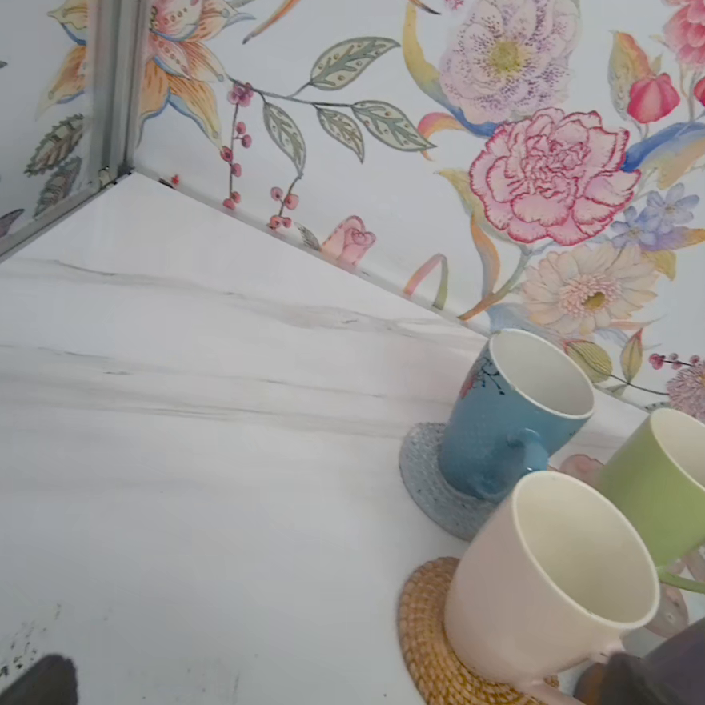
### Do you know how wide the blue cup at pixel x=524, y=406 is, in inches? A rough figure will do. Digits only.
3

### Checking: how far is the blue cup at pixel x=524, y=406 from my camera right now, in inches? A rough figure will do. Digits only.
14

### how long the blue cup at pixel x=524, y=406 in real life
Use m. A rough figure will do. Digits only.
0.12

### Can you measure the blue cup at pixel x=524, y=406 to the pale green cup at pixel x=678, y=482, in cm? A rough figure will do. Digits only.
12

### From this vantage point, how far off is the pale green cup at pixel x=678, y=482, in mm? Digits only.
358

